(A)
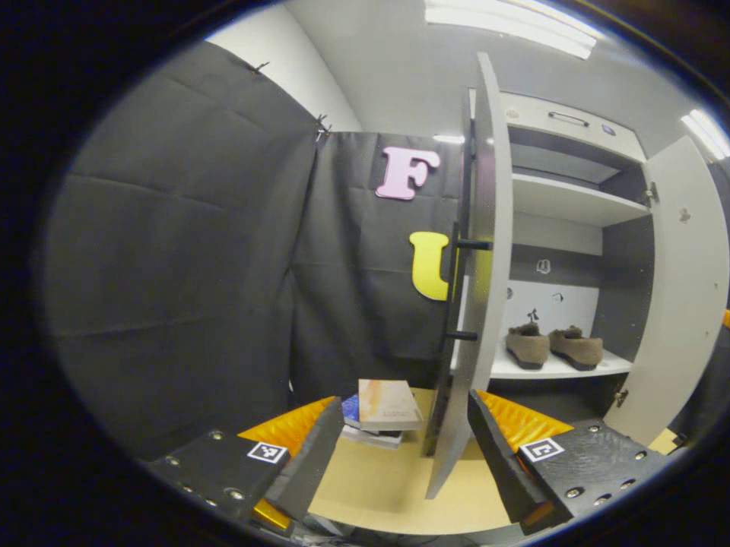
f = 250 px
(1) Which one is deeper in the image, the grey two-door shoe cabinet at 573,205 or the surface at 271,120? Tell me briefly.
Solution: That's the surface at 271,120.
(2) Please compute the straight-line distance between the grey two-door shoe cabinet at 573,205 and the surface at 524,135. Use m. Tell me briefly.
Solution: They're about 0.255 metres apart.
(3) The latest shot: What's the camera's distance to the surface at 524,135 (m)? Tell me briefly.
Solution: Depth: 0.430 metres.
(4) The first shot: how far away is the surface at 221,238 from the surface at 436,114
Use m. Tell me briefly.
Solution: I'd say 2.686 metres.
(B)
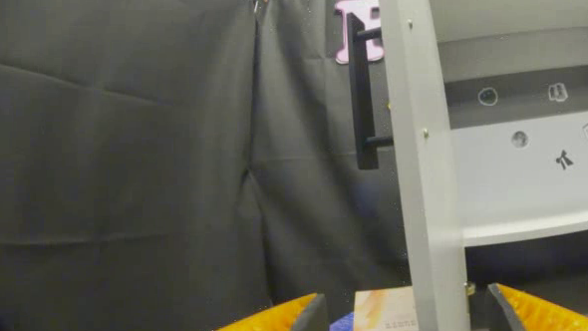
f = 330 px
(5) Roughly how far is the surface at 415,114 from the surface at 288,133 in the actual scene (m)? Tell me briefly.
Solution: Roughly 1.016 metres.
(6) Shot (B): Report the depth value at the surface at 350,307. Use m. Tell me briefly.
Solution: About 1.067 metres.
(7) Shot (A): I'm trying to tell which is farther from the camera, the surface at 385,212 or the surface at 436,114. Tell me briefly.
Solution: The surface at 436,114 is deeper.
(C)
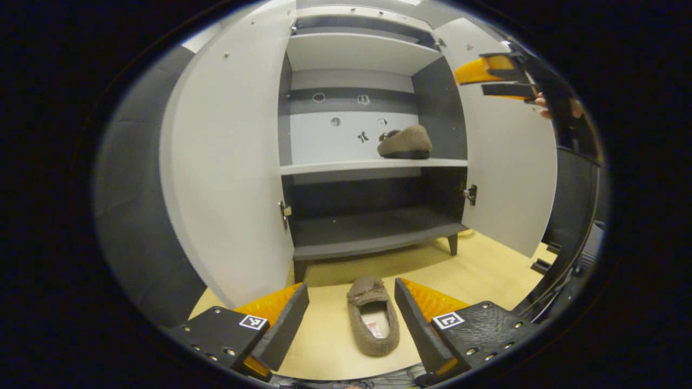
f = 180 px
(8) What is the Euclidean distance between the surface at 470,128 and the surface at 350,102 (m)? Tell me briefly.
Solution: I'd say 0.461 metres.
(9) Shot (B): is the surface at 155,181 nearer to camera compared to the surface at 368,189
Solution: yes
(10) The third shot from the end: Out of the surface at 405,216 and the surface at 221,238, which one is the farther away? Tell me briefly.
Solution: That's the surface at 405,216.
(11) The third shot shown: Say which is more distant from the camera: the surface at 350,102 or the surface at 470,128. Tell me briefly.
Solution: The surface at 350,102, I'd say.
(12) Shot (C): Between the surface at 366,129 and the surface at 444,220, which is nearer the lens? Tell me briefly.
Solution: The nearer one is the surface at 444,220.
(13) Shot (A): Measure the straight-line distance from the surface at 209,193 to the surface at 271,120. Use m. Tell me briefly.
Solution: ~0.561 metres
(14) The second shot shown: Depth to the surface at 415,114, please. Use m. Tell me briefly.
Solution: It's roughly 0.184 metres from the lens.
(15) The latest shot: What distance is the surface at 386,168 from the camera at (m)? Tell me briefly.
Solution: I'd say 0.649 metres.
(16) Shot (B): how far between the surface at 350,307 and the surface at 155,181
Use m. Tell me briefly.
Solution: Around 0.811 metres.
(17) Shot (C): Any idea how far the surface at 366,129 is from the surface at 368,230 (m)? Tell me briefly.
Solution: Around 0.453 metres, point to point.
